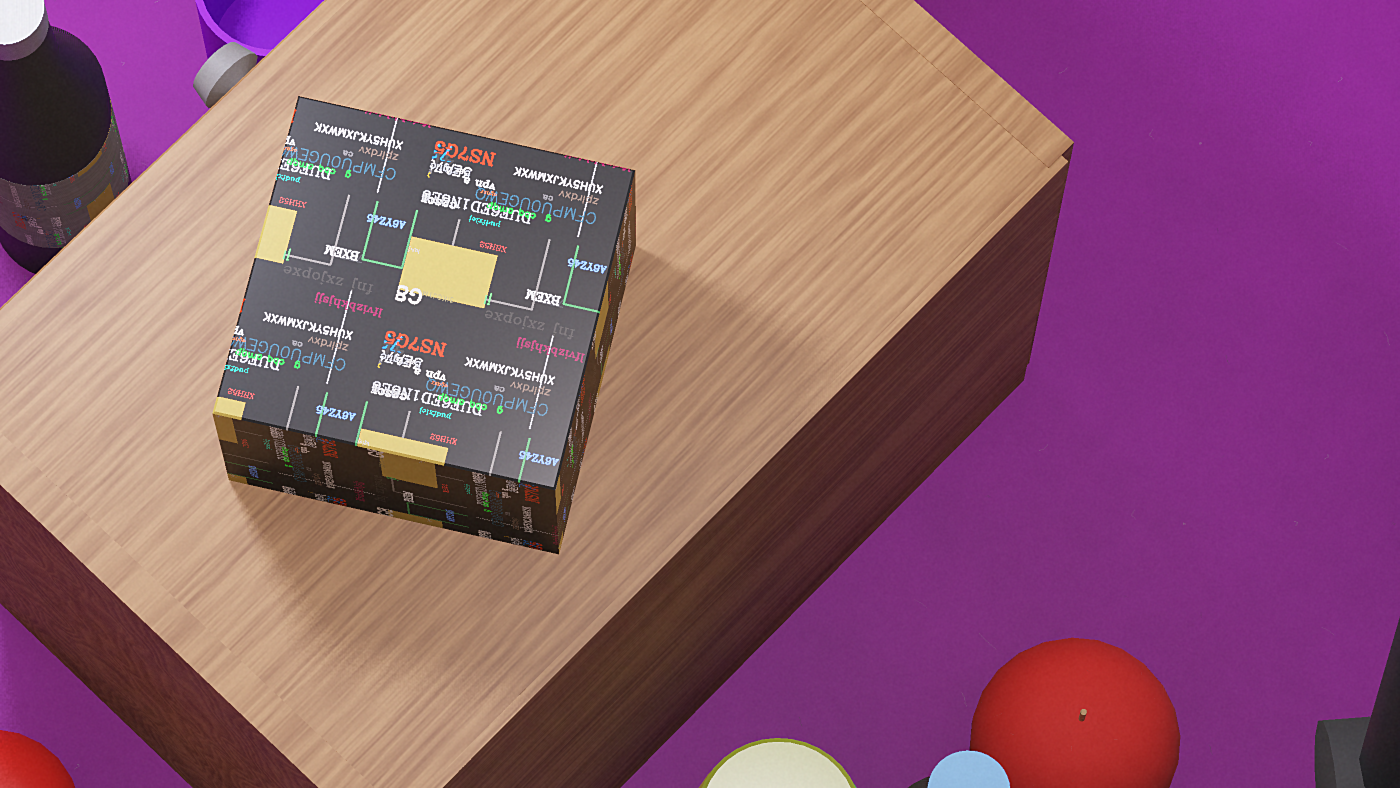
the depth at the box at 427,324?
Roughly 199cm.
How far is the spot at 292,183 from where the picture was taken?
Roughly 200cm.
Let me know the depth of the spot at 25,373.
Roughly 207cm.
